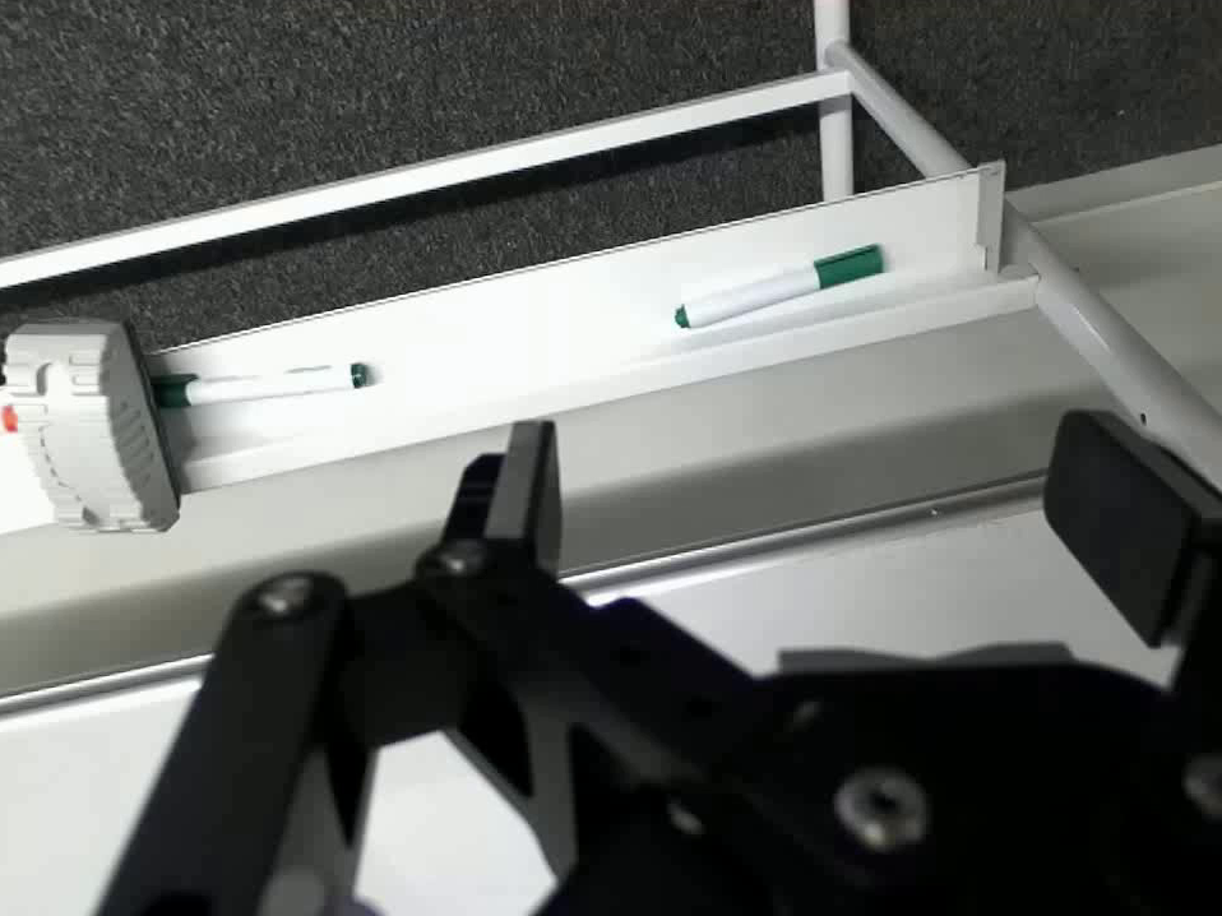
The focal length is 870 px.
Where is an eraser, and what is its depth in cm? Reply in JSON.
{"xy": [93, 425], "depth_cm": 57.4}
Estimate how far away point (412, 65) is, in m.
1.09
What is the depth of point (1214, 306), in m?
1.02
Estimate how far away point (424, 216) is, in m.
1.21
